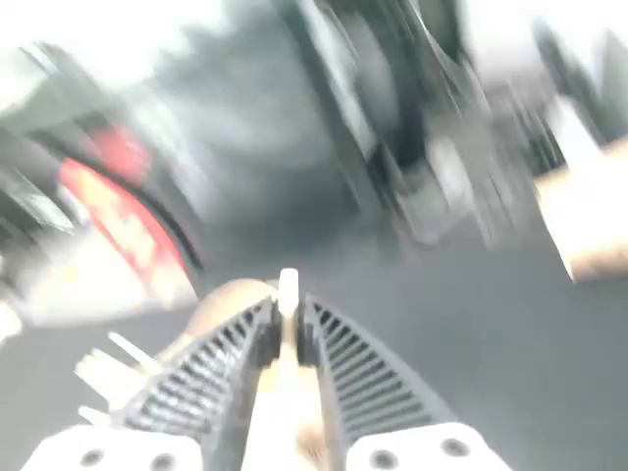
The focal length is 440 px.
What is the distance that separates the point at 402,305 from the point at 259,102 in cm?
40.7

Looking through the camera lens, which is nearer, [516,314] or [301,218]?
[516,314]

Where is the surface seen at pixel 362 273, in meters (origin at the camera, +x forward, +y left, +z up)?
(0.522, -0.064, -0.050)

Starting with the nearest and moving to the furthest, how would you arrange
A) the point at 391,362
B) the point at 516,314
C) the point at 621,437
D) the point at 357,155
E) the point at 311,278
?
the point at 391,362 → the point at 621,437 → the point at 516,314 → the point at 311,278 → the point at 357,155

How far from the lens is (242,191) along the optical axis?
32.94 inches

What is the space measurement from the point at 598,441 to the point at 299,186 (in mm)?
590

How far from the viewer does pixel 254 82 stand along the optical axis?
683 mm

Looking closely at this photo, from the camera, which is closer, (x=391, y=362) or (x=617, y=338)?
(x=391, y=362)

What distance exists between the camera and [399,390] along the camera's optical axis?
0.09 metres

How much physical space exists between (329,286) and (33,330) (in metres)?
0.49

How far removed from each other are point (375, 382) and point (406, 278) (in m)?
0.41

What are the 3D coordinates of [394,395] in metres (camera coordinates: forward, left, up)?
(0.090, -0.017, -0.033)

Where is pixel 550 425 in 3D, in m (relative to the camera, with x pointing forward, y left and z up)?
(0.346, -0.188, -0.151)

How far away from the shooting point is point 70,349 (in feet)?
2.09

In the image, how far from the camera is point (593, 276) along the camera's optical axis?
0.41m

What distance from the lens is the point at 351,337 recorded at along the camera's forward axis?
10.7cm

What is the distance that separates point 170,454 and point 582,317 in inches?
16.40

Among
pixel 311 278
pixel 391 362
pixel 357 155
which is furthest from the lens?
pixel 357 155

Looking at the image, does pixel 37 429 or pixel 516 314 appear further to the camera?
pixel 37 429

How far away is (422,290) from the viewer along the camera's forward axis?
0.47 m

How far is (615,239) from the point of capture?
1.336 ft

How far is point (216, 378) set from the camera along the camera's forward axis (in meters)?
0.09

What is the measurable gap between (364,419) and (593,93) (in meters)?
1.61
